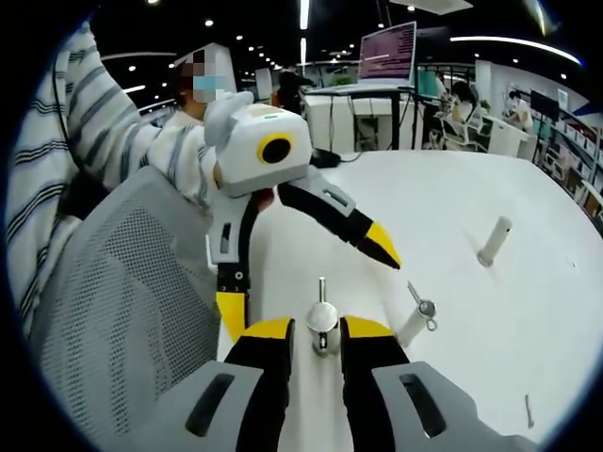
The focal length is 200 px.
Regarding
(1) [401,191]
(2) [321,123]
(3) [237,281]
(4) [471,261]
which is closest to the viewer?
(3) [237,281]

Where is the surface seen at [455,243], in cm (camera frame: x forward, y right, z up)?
(21.0, 18.7, -1.7)

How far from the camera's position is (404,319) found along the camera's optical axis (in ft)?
0.506

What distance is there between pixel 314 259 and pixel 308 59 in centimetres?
557.7

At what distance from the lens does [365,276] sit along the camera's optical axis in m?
0.198

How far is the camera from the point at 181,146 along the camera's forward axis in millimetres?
192

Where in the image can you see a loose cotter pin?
(528, 411)

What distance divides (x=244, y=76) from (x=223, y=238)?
584.0 cm

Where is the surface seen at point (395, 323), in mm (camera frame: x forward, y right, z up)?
(153, 75, -83)

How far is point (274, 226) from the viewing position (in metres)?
0.278

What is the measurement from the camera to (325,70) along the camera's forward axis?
382.4 centimetres

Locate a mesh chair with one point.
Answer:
(122, 282)

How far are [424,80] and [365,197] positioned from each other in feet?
5.635

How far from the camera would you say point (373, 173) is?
368mm

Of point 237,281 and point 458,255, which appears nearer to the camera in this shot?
point 237,281

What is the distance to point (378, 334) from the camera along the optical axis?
0.277ft

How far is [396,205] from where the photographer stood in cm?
28.2

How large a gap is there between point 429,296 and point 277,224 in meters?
0.213

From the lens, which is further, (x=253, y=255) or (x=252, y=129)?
(x=253, y=255)
